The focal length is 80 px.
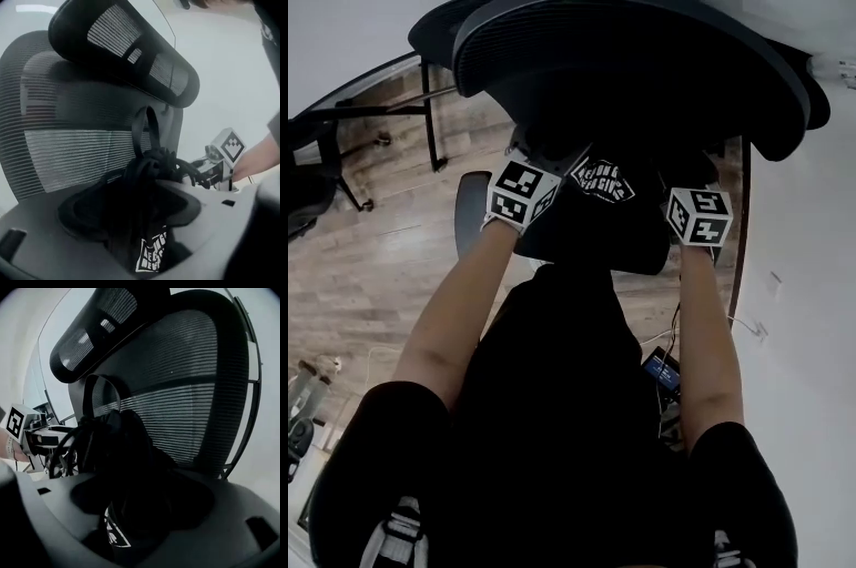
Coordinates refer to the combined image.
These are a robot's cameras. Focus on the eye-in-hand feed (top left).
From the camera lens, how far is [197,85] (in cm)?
21.0

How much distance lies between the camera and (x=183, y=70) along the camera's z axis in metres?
0.198

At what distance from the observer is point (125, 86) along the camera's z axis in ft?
0.518

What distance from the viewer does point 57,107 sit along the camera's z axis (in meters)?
0.093

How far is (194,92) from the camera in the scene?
0.747 ft

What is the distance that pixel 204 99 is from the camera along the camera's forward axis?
0.423 m
